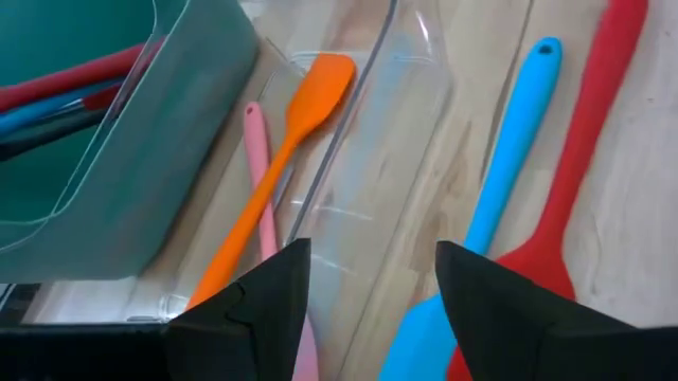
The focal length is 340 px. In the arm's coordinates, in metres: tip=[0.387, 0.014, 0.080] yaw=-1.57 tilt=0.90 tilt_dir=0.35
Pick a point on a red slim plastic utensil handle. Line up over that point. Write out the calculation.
Red slim plastic utensil handle: pixel (111, 67)
Spot straight below the gripper: (421, 295)
Error right in the image ~ -0.193 m
Error up in the image ~ 0.162 m
Image right, in the arm's axes = (cos(yaw), sin(yaw)) = (cos(-1.57), sin(-1.57)) = (0.001, -1.000)
Image up, in the arm's axes = (-sin(yaw), cos(yaw)) = (1.000, 0.001)
Move = error right * image right + error up * image up = -0.193 * (0.001, -1.000) + 0.162 * (1.000, 0.001) = (0.162, 0.193) m
Target = tip + move = (0.387, 0.014) + (0.162, 0.193) = (0.549, 0.207) m
Distance to move = sqrt(0.162**2 + 0.193**2) = 0.252 m
Already lined up (within 0.02 m)? 0.252 >= 0.02, so no
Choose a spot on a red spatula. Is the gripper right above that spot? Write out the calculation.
Red spatula: pixel (535, 259)
Spot straight below the gripper: (421, 295)
Error right in the image ~ 0.053 m
Error up in the image ~ 0.010 m
Image right, in the arm's axes = (cos(yaw), sin(yaw)) = (cos(-1.57), sin(-1.57)) = (0.001, -1.000)
Image up, in the arm's axes = (-sin(yaw), cos(yaw)) = (1.000, 0.001)
Move = error right * image right + error up * image up = 0.053 * (0.001, -1.000) + 0.010 * (1.000, 0.001) = (0.010, -0.053) m
Target = tip + move = (0.387, 0.014) + (0.010, -0.053) = (0.397, -0.039) m
Distance to move = sqrt(0.010**2 + (-0.053)**2) = 0.054 m
Lined up (within 0.02 m)? 0.054 >= 0.02, so no
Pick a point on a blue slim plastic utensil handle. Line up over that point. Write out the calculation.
Blue slim plastic utensil handle: pixel (425, 342)
Spot straight below the gripper: (421, 295)
Error right in the image ~ 0.000 m
Error up in the image ~ -0.022 m
Image right, in the arm's axes = (cos(yaw), sin(yaw)) = (cos(-1.57), sin(-1.57)) = (0.001, -1.000)
Image up, in the arm's axes = (-sin(yaw), cos(yaw)) = (1.000, 0.001)
Move = error right * image right + error up * image up = 0.000 * (0.001, -1.000) + (-0.022) * (1.000, 0.001) = (-0.022, 0.000) m
Target = tip + move = (0.387, 0.014) + (-0.022, 0.000) = (0.365, 0.014) m
Distance to move = sqrt((-0.022)**2 + 0.000**2) = 0.022 m
Already lined up (within 0.02 m)? 0.022 >= 0.02, so no
